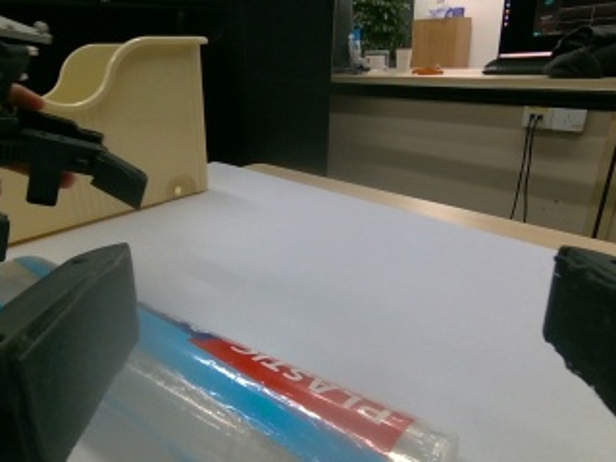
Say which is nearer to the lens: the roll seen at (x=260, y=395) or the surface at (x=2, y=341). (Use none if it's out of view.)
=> The surface at (x=2, y=341) is nearer the lens.
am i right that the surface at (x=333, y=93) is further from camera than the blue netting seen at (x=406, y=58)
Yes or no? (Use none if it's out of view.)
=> none
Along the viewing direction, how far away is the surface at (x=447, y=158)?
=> Its depth is about 159 centimeters.
